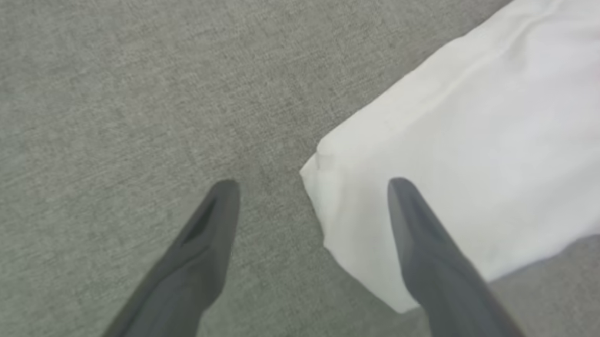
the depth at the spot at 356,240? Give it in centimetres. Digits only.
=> 13.0
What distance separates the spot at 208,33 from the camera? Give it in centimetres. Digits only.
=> 15.1
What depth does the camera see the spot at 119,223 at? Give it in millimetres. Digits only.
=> 133
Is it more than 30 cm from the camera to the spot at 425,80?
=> No
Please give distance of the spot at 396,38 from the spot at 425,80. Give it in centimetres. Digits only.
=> 2.3
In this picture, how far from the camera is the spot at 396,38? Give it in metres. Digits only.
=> 0.152
